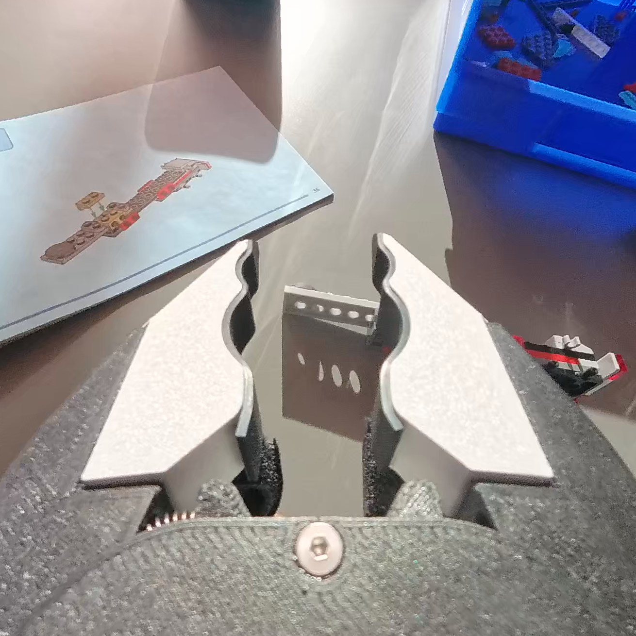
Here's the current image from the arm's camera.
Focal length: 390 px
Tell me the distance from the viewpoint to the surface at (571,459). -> 67 mm
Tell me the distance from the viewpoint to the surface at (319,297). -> 170 mm
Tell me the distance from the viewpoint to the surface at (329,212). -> 211 mm
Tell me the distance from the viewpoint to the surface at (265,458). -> 157 mm
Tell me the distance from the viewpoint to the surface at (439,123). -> 242 mm
